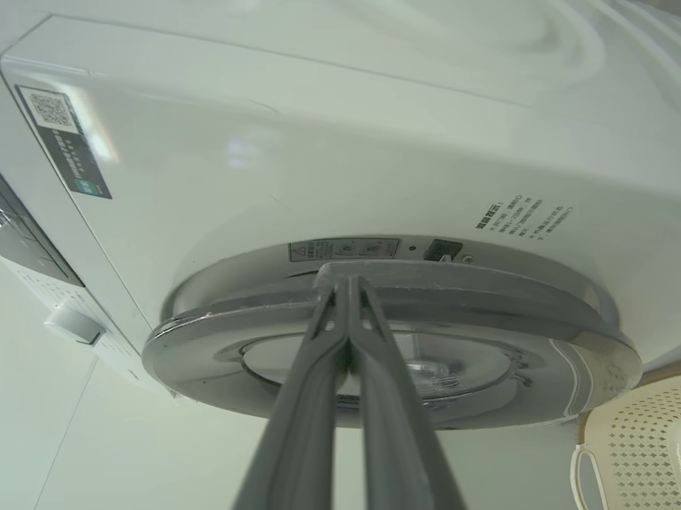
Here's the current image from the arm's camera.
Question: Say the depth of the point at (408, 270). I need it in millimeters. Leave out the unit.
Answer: 147

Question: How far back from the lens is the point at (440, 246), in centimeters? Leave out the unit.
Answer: 17.1

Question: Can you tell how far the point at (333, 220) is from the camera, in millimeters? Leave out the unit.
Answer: 163

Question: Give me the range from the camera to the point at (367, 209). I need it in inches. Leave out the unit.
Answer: 6.2

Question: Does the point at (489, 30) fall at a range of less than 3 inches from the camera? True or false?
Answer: False.

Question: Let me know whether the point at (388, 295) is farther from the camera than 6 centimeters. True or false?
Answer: True.

